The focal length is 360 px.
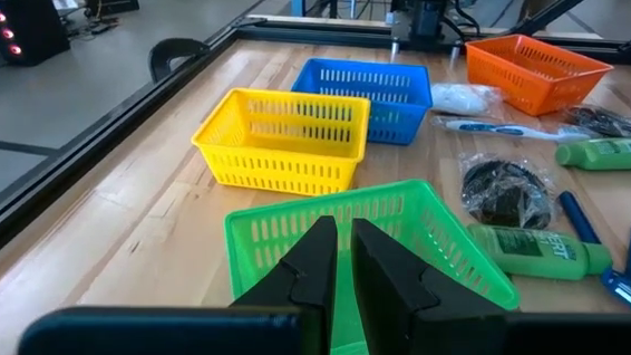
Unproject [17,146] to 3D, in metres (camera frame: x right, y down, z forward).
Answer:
(-1.606, -0.165, 1.907)

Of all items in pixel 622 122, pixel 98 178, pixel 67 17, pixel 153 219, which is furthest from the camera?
pixel 67 17

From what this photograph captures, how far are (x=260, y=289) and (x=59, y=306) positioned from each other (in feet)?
0.90

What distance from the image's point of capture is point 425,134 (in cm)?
44.8

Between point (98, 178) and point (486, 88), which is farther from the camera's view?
point (486, 88)

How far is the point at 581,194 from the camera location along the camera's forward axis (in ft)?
1.18

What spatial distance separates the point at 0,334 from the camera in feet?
0.80

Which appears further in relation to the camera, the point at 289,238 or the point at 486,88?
the point at 486,88

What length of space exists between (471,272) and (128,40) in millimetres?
3811

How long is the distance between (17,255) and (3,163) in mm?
2005

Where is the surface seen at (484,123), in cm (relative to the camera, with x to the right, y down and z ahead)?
(20.9, -6.7, 45.0)

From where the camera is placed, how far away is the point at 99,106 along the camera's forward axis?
2277mm

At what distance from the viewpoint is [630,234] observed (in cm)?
31.6

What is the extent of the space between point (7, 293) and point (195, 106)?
1.028 feet

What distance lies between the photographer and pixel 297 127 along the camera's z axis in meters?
0.42

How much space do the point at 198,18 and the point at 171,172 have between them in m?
3.96

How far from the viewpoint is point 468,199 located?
0.34 metres

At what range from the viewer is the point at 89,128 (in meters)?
2.06

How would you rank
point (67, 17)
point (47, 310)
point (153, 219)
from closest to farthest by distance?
point (47, 310) → point (153, 219) → point (67, 17)

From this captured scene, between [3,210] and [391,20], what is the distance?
0.72 meters

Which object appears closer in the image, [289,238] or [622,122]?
[289,238]

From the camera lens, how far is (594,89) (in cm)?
55.3

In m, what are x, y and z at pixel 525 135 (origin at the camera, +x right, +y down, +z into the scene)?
(0.257, -0.051, 0.443)
